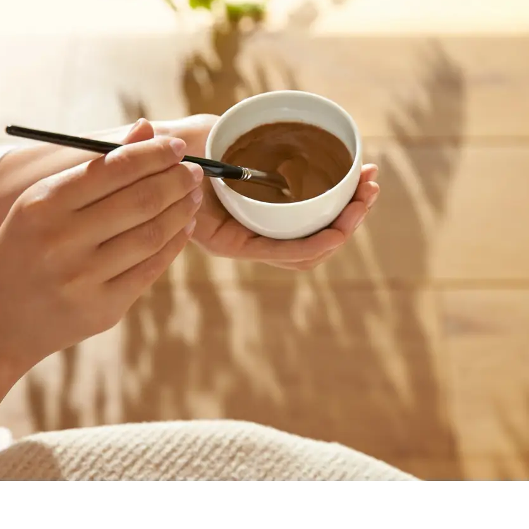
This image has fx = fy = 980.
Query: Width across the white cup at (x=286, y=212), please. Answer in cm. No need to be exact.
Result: 8cm wide.
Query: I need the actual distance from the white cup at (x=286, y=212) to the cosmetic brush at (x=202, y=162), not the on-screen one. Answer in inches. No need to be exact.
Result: 2in or so.
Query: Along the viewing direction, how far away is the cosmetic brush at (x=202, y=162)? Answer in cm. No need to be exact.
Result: It's about 52cm away.
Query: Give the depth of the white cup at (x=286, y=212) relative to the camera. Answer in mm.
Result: I'd estimate 524mm.
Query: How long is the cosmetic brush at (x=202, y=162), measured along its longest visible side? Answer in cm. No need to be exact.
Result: Estimated 15cm.
